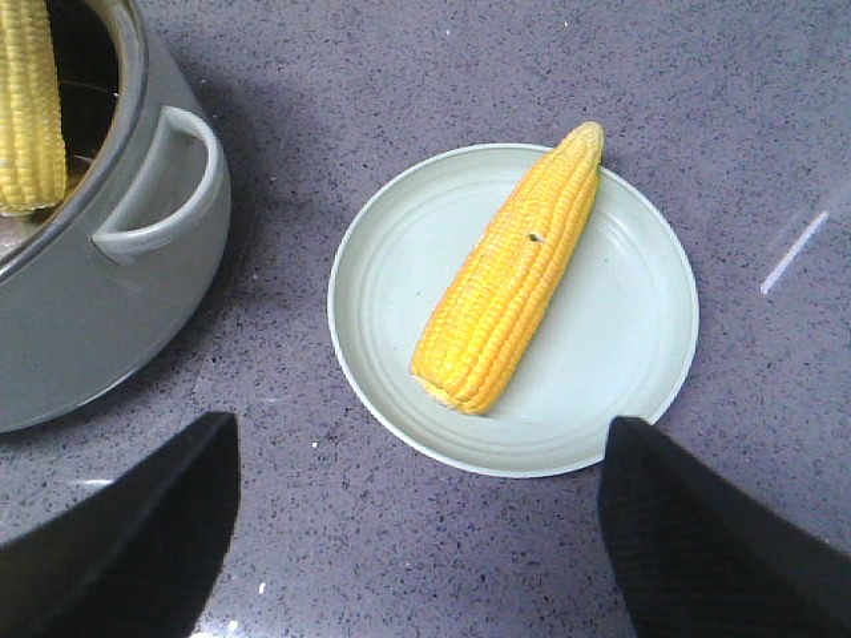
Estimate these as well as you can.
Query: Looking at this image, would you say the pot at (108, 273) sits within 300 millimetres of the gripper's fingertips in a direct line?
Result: yep
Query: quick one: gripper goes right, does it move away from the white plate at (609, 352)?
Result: nope
